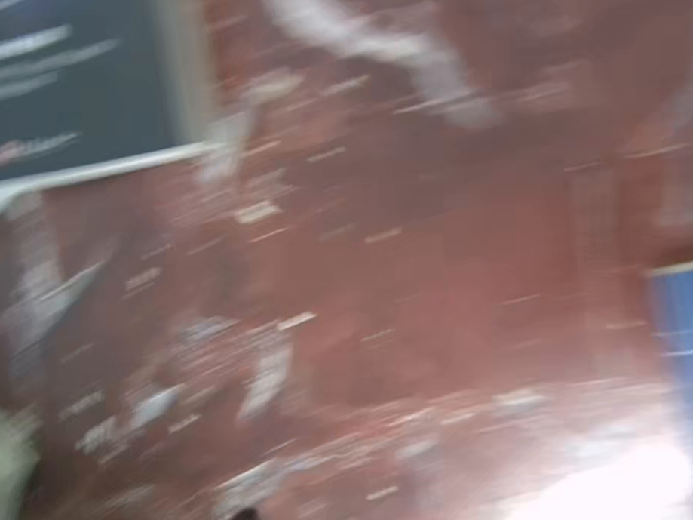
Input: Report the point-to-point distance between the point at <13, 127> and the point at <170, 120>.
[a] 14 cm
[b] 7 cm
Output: b
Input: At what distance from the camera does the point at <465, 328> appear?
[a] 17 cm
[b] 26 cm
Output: a
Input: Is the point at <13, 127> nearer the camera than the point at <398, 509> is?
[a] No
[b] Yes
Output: a
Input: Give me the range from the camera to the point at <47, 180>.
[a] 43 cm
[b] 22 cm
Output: b
